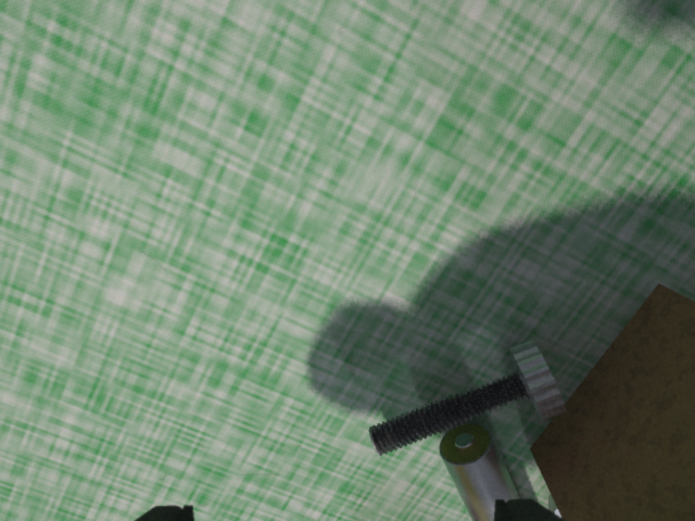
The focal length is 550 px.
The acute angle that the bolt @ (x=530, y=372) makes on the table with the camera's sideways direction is 25 degrees.
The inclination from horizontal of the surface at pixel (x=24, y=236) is 0 degrees.
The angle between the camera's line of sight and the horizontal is 67 degrees.
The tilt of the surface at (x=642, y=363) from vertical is 0 degrees.
